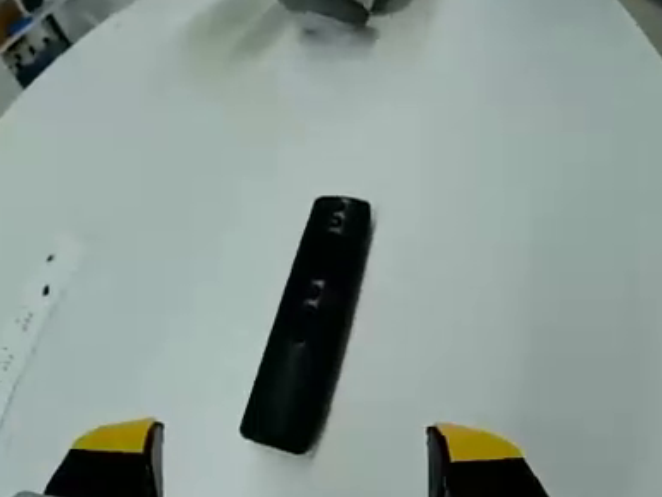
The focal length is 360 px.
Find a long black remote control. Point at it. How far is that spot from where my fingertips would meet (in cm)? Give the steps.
Where the fingertips would meet: at (292, 383), depth ≈ 12.4 cm
Long black remote control: at (299, 371), depth ≈ 17.5 cm
Ahead = object depth − fingertip depth = 17.5 − 12.4 = 5.1 cm
Right of the fingertips ≈ 0.2 cm
Down from the fingertips ≈ 1.3 cm
Total distance = √(ahead² + right² + down²) = √(5.1² + 0.2² + 1.3²) = 5.3 cm
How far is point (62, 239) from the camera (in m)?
0.281
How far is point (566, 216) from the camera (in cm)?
19.7
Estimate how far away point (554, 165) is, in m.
0.219
